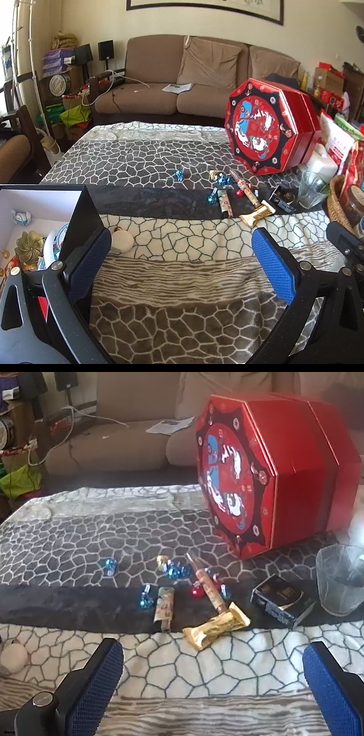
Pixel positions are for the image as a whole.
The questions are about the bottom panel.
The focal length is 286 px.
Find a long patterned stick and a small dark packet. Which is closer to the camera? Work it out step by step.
Long patterned stick: pixel (208, 589), depth ≈ 40.1 cm
Small dark packet: pixel (280, 601), depth ≈ 36.4 cm
Compare the depths: 36.4 < 40.1
Closer: small dark packet
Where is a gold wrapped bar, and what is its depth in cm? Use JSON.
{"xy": [215, 629], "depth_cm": 35.1}
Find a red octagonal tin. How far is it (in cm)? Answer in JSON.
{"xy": [266, 476], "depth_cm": 32.1}
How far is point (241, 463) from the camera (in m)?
0.366
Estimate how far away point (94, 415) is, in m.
1.490
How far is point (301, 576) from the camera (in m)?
0.440
